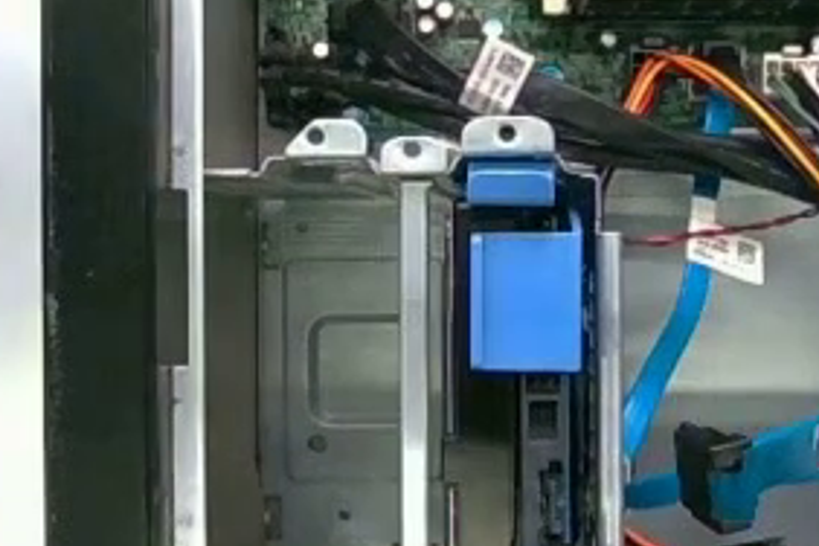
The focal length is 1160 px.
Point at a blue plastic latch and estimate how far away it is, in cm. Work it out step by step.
Location: (524, 274)
Edges: (527, 233), (527, 370)
Size in pixels = 370 - 233 = 137 px
True size ≈ 2.6 cm
Depth = focal length × true size / size in pixels = 1160 × 2.6 / 137 = 22.0 cm
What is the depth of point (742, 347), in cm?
37.6
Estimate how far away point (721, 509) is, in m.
0.212
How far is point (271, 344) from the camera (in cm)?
37.1
